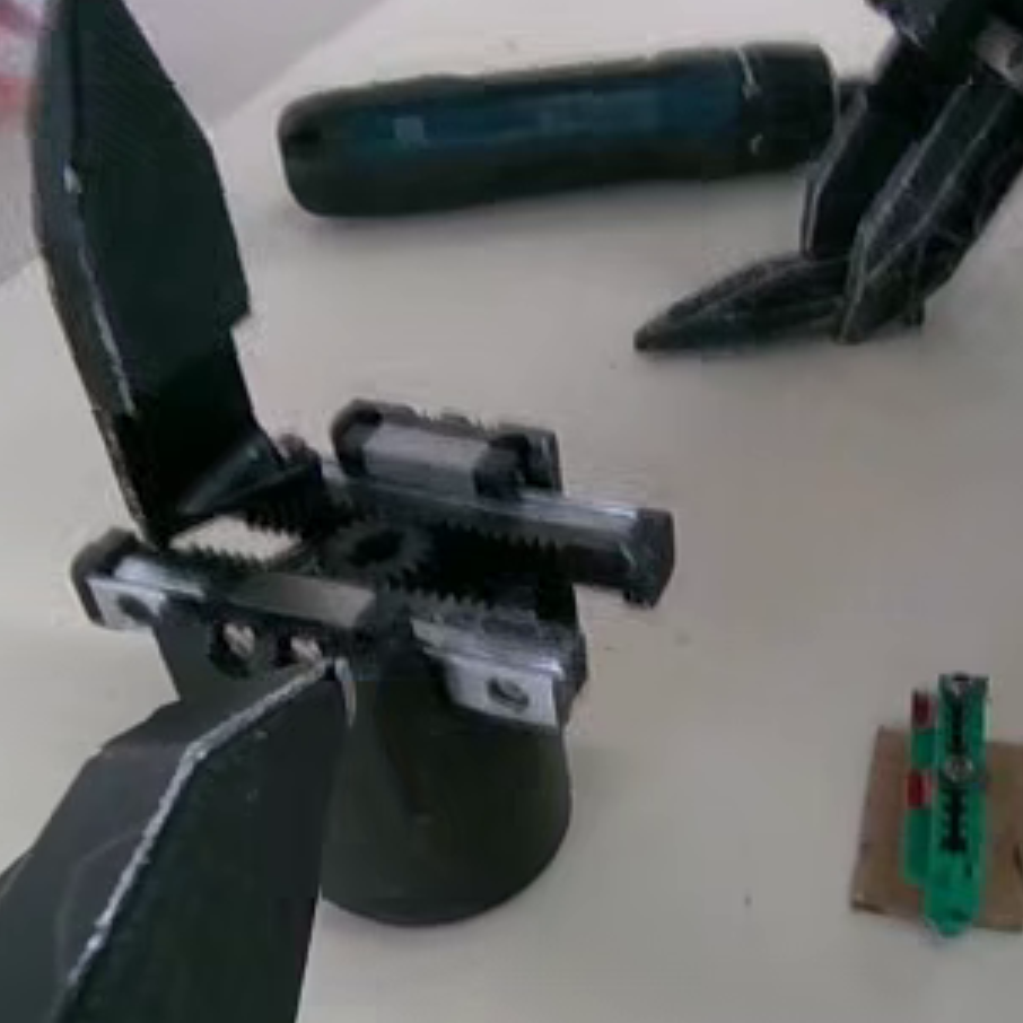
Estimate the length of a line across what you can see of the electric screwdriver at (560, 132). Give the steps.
Physical span ≈ 3.5 cm
Endpoints: (552, 67), (567, 189)
Apparent span = √((567 - 552)² + (189 - 67)²) = 123 px
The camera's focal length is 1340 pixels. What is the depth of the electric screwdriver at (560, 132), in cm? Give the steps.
Depth = focal length · physical span / apparent span = 1340 · 3.5 / 123 = 38.1 cm
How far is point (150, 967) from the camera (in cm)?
6.7
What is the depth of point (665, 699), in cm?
26.0
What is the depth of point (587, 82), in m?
0.402
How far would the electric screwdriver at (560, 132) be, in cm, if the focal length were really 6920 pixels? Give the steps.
Depth = focal length · physical span / apparent span = 6920 · 3.5 / 123 = 196.9 cm
